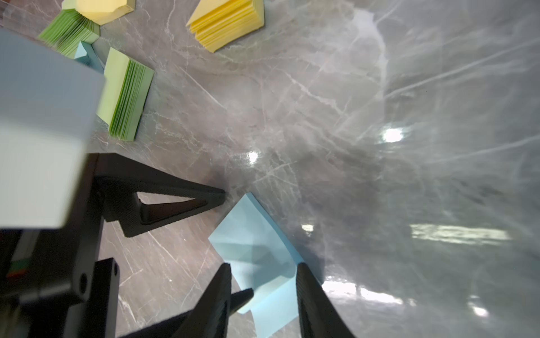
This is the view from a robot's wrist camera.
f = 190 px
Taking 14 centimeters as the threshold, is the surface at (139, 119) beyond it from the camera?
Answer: Yep.
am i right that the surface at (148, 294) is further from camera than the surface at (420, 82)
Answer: Yep.
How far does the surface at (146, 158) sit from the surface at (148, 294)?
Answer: 13.9 centimeters.
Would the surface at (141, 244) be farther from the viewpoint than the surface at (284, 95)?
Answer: Yep.
